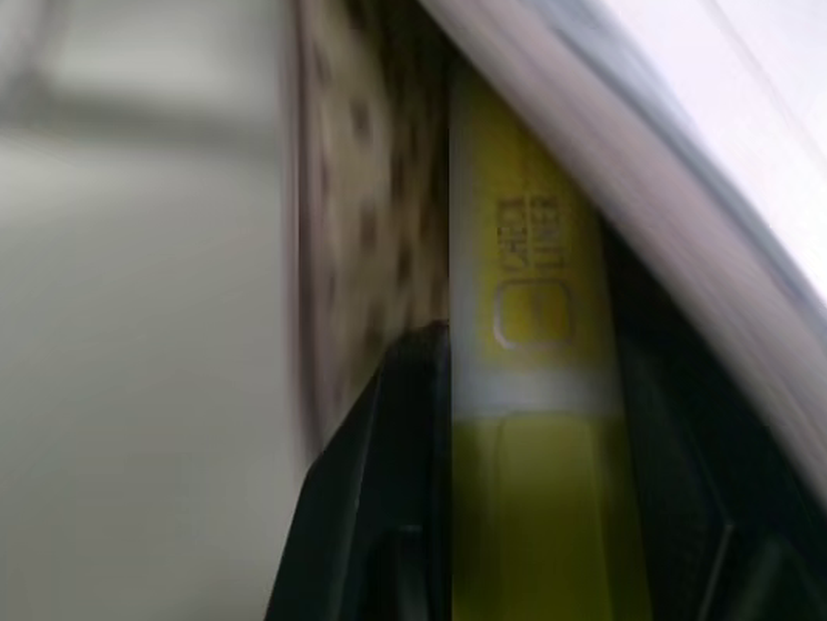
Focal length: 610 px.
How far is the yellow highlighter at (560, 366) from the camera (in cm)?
8.5
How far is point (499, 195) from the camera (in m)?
0.10
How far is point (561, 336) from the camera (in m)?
0.09
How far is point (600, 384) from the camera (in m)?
0.08
